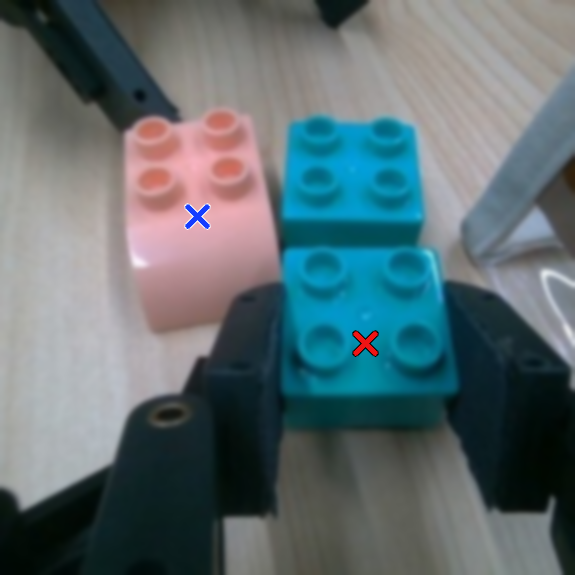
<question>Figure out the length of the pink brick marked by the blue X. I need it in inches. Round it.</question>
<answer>About 2 in, I think.</answer>
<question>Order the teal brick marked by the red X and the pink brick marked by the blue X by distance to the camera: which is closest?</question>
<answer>The teal brick sits closer.</answer>
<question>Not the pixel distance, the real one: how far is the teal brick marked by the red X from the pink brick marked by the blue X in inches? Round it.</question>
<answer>Somewhere around 2 in.</answer>
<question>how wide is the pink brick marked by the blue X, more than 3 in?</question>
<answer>No</answer>
